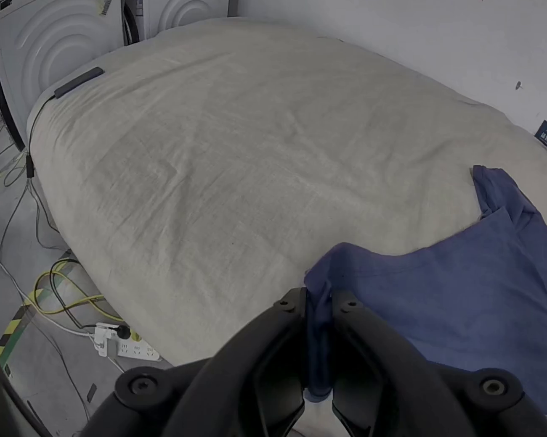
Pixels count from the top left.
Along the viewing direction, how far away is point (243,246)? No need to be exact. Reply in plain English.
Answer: Estimated at 10 inches.
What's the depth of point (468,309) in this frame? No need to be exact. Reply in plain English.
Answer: Roughly 8 inches from the viewpoint.
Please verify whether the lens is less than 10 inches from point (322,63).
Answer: no
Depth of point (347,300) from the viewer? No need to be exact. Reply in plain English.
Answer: 4 inches from the camera.
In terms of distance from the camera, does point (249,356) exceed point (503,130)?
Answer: no
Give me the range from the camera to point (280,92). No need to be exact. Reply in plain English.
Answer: About 17 inches.
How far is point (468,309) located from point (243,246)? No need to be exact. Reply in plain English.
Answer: Looks like 10 inches.
